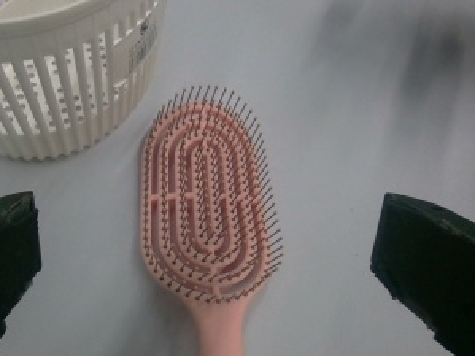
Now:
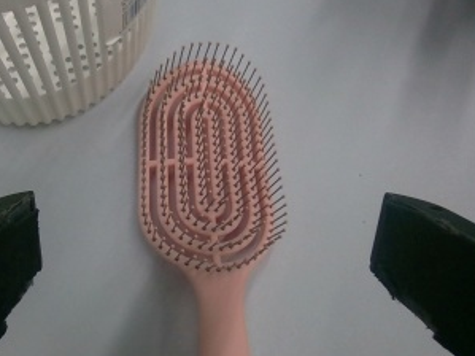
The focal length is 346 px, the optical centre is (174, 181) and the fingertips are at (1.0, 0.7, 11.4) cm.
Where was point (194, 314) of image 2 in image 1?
[193, 345]
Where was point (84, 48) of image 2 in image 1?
[94, 90]
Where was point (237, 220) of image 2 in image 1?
[235, 252]
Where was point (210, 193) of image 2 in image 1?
[209, 226]
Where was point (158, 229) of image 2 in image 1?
[159, 261]
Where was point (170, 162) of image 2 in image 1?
[171, 197]
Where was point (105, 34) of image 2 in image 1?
[113, 77]
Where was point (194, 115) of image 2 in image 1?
[194, 152]
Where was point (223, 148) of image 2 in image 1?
[221, 184]
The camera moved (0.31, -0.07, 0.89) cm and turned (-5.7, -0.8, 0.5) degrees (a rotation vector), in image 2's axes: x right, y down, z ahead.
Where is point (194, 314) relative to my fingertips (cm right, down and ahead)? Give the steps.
In image 1: (193, 345)
Lens distortion: small
Corrected for the turn = (193, 345) rotated by (5.7, 0.8, -0.5) degrees = (198, 305)
Disparity in y = 305 - 314 = -9 px, too small to triangulate
Depth ~ 17.0 cm
Right of the camera = (x - centre x) * depth / focal length = (194 - 174) * 17.0 / 346 = 1.0 cm
Down from the camera = (y - centre y) * depth / focal length = (314 - 181) * 17.0 / 346 = 6.5 cm
Offset = (right, down, depth) - fingertips = (1.0, 6.5, 17.0) - (1.0, 0.7, 11.4) = (0.0, 5.8, 5.6) cm
Would closing now pinch that exact spot? no
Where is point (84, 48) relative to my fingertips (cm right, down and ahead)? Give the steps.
In image 1: (94, 90)
Lens distortion: small
Corrected for the turn = (94, 90) rotated by (5.7, 0.8, -0.5) degrees = (96, 53)
Disparity in x = 96 - 84 = 12 px
Pixels from centre = 96 - 174 = -78 px
Depth = (focal length * move right - pixels from centre * move ahead) / disparity = (346 * 0.31 - (-78) * 0.89) / 12 = (107.26 - (-69.42)) / 12 = 176.68 / 12 = 14.7 cm
Right of the camera = (x - centre x) * depth / focal length = (84 - 174) * 14.7 / 346 = -3.8 cm
Down from the camera = (y - centre y) * depth / focal length = (48 - 181) * 14.7 / 346 = -5.7 cm
Offset = (right, down, depth) - fingertips = (-3.8, -5.7, 14.7) - (1.0, 0.7, 11.4) = (-4.8, -6.4, 3.3) cm
Would closing now pinch that exact spot? no
